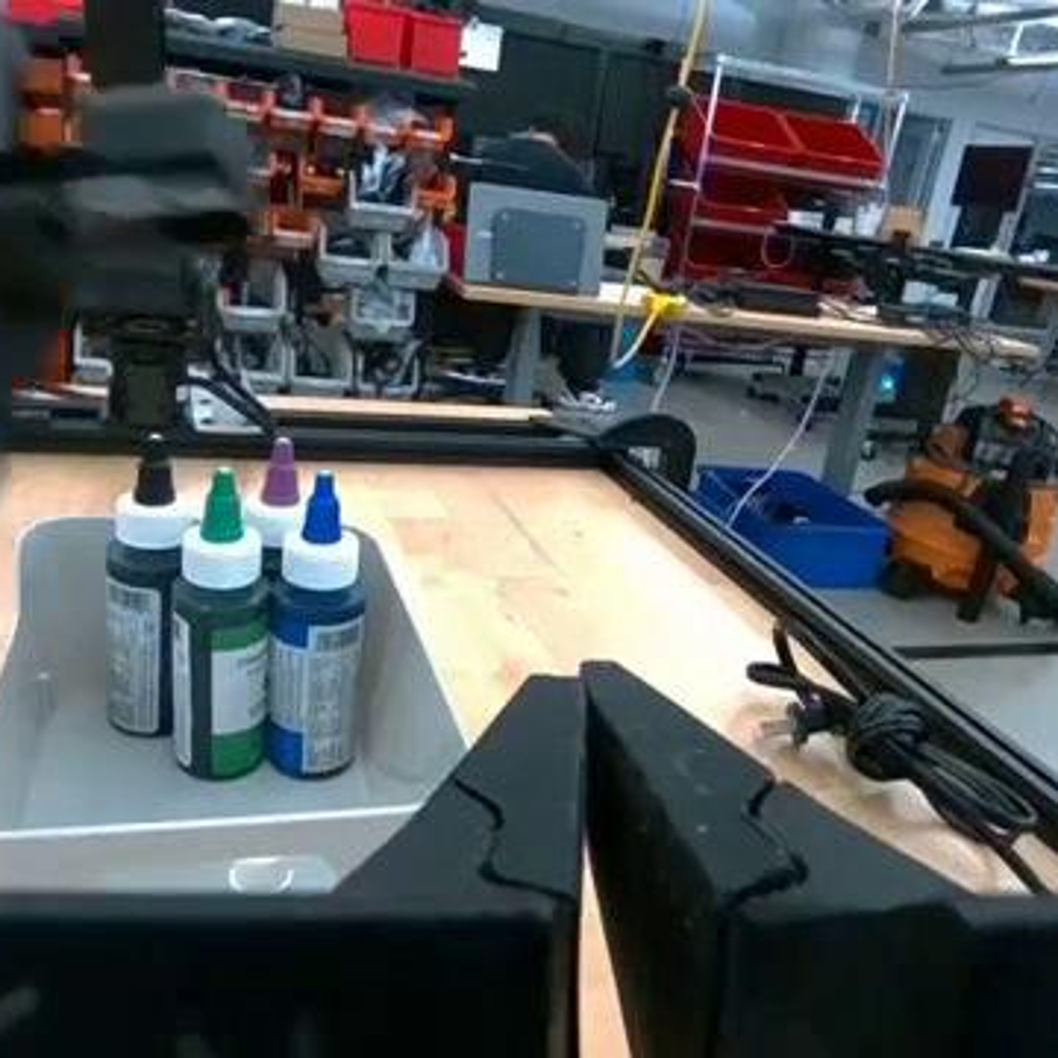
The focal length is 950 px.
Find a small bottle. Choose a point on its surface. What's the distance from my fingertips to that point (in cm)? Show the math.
Where the fingertips would meet: at (578, 696), depth ≈ 10.9 cm
Small bottle: at (315, 592), depth ≈ 33.6 cm
Forward = object depth - fingertip depth = 33.6 - 10.9 = 22.7 cm
Right of the fingertips ≈ -7.0 cm
Down from the fingertips ≈ 0.2 cm
Straight-line distance = √(forward² + right² + down²) = √(22.7² + (-7.0)² + 0.2²) = 23.8 cm
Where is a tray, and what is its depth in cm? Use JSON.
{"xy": [177, 841], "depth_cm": 22.6}
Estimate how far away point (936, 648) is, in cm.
247.3
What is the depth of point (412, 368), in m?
2.309
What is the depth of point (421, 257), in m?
2.212
